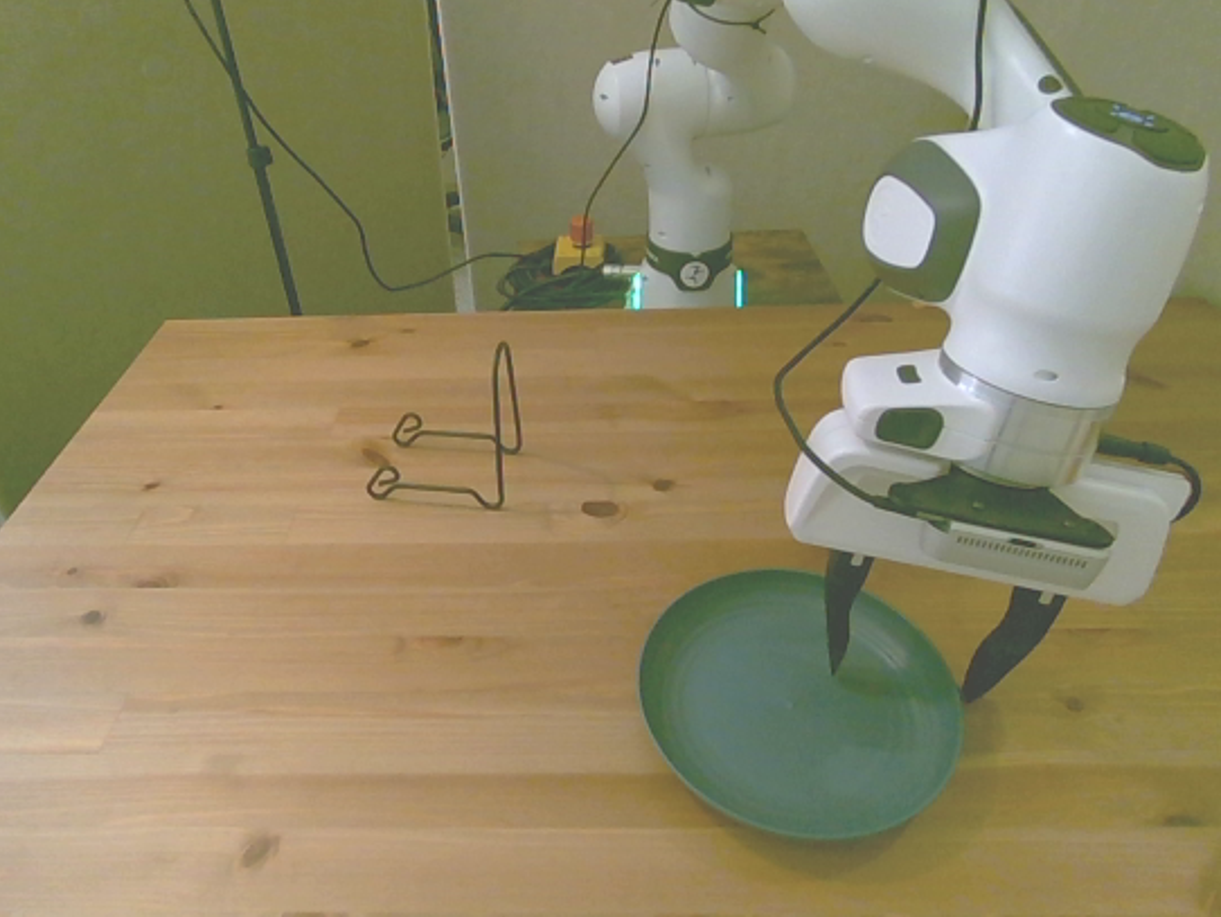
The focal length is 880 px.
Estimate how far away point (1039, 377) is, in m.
0.417
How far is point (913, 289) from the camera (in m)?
0.477
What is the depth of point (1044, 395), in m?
0.417
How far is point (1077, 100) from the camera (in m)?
0.411
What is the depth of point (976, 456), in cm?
44.0
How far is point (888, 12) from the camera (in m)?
0.584
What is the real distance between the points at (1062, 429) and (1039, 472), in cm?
2.5
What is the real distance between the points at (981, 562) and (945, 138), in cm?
23.5
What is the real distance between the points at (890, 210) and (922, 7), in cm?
18.3
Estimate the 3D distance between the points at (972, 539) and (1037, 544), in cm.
3.3
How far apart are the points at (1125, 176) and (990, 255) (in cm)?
6.6
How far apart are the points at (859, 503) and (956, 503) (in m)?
0.051
